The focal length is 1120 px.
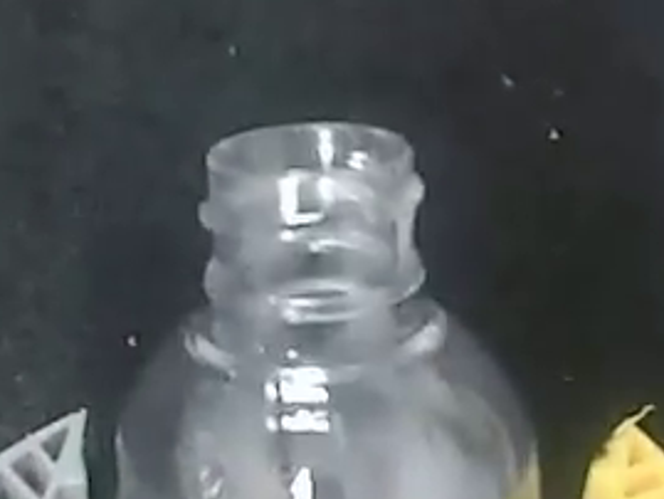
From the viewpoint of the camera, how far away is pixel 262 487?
0.11 metres

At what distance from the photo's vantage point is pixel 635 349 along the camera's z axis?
0.432ft

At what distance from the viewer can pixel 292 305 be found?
0.11 meters

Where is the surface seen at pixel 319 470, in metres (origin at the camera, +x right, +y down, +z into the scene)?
(-0.001, 0.021, 0.108)

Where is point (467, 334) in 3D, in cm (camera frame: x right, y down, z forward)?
(1.5, 0.9, 12.5)

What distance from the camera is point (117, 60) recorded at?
118mm

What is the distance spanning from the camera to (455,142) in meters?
0.12

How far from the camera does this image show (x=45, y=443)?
12.1cm

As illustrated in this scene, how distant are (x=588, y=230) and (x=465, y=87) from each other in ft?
0.07

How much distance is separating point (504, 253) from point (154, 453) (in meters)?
0.04

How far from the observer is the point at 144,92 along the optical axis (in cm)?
11.9

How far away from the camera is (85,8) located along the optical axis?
0.379 feet

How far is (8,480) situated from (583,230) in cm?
6.7

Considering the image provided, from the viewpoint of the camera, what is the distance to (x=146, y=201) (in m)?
0.12

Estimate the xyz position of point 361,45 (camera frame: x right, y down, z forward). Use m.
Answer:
(0.003, -0.021, 0.118)

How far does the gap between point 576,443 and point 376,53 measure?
0.172ft
